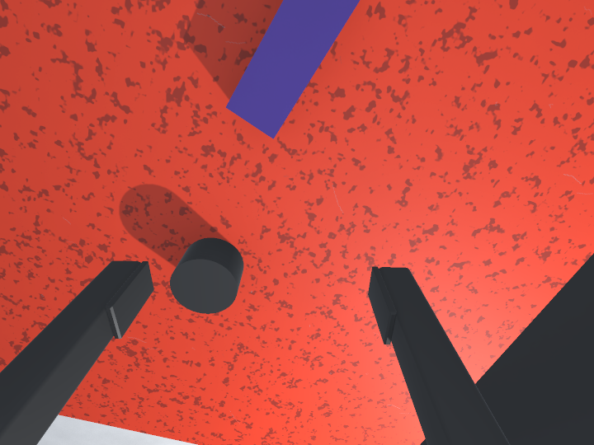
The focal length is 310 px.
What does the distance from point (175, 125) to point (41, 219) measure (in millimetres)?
116

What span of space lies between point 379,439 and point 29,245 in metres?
0.352

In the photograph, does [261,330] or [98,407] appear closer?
[261,330]

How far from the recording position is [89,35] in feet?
0.542

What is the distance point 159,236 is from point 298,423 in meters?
0.227

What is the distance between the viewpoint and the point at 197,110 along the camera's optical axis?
182 millimetres

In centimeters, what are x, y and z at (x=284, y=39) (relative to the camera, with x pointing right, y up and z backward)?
(-0.6, 8.8, -14.9)

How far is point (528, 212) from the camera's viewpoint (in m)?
0.211

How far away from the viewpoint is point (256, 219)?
0.693ft

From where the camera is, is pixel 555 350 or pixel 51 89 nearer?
pixel 51 89

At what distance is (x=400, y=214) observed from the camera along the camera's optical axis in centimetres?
21.1

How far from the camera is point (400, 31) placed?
16.6 cm

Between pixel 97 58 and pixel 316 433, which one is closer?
pixel 97 58

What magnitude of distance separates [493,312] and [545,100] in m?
0.158

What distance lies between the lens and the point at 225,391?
28.3cm

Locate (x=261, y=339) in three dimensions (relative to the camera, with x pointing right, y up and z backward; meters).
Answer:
(-0.030, -0.097, -0.257)

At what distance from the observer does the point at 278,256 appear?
22.4 cm
